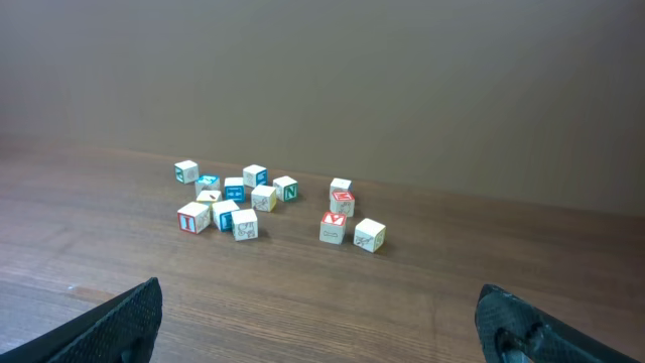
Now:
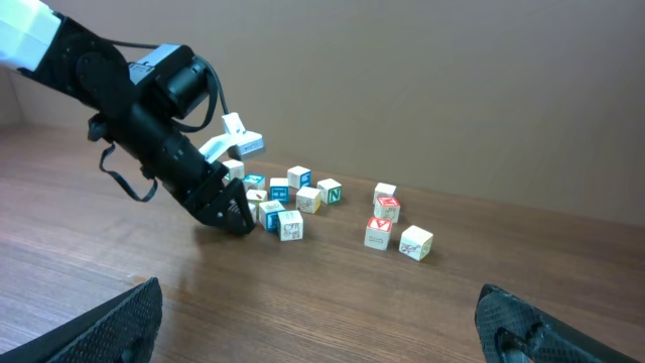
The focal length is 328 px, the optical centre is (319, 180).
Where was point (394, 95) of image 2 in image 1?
[346, 91]
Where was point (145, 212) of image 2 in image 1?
[90, 219]
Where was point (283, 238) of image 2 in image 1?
[238, 238]
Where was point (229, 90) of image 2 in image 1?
[178, 91]
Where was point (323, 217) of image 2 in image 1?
[278, 214]
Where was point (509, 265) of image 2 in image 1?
[457, 251]
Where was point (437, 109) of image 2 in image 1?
[388, 104]
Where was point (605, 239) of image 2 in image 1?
[541, 221]
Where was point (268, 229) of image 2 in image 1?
[222, 229]
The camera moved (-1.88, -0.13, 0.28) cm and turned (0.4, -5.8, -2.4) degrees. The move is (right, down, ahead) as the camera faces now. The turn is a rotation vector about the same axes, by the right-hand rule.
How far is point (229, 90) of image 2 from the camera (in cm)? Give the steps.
Match in image 1: (178, 91)
Lens distortion: small
With the camera's turn undone = (178, 91) rotated by (-0.4, 5.8, 2.4) degrees = (220, 92)
Shift in x = 220 − 229 = -9 px, too small to triangulate
Depth ≈ 65.6 cm
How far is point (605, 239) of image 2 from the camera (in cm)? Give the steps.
Match in image 1: (541, 221)
Lens distortion: small
With the camera's turn undone = (541, 221) rotated by (-0.4, 5.8, 2.4) degrees = (591, 237)
Shift in x = 591 − 605 = -14 px
Pixels from centre = 591 − 319 = 272 px
Depth = (focal length × move right − pixels from centre × move ahead) ÷ shift = (328 × (-1.88) − 272 × 0.28) ÷ (-14) = (-616.64 − 76.16) ÷ (-14) = -692.8 ÷ (-14) = 49.5 cm
